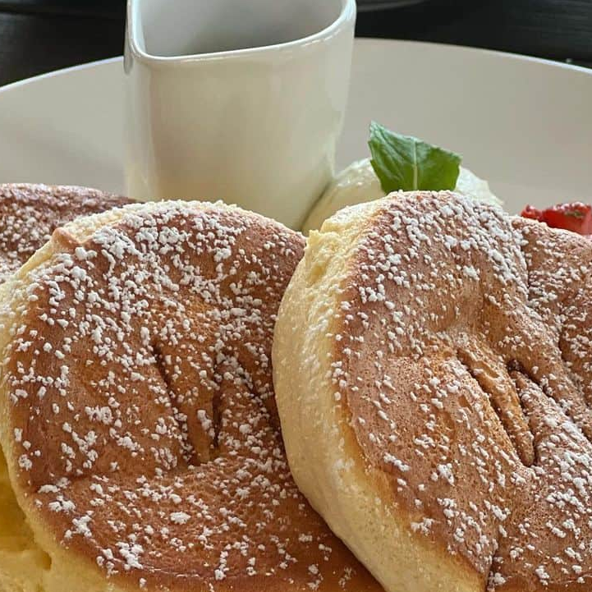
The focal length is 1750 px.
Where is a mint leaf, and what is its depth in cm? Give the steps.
Position in the image: (410, 162)
Endpoints: (367, 145), (456, 180)
Span in pixels = √((456 − 367)² + (180 − 145)²) = 96 px
Real span ≈ 2.6 cm
Depth = focal length × real span / span in pixels = 1750 × 2.6 / 96 = 47.4 cm
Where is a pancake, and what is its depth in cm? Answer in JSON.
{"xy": [149, 450], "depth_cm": 37.7}
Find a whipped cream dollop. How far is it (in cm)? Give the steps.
Position in the image: (371, 190)
Endpoints: (318, 199), (488, 183)
Span in pixels = √((488 − 318)² + (199 − 183)²) = 171 px
Real span ≈ 4.9 cm
Depth = focal length × real span / span in pixels = 1750 × 4.9 / 171 = 50.1 cm
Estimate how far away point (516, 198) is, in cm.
53.3
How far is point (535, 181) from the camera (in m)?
0.538
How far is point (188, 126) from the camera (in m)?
0.469
